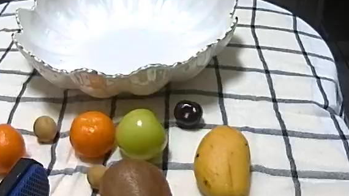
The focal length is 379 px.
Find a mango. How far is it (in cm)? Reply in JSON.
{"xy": [224, 166], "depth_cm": 30.7}
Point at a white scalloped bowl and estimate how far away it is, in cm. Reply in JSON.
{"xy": [127, 32], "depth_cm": 52.8}
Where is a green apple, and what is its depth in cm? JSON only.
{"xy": [140, 133], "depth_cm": 33.0}
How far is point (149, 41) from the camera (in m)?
0.513
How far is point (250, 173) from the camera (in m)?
0.337
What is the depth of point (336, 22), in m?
1.030
